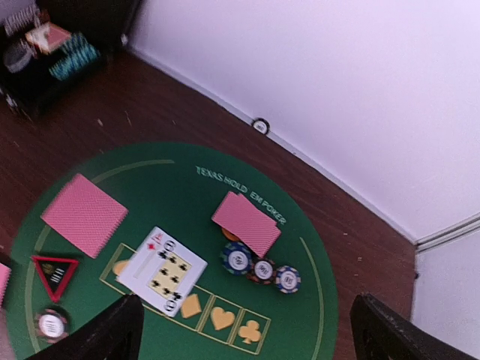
Work out how far the gripper fingertips are from the thin playing card located at (163, 270).
=> Roughly 23.6 cm.
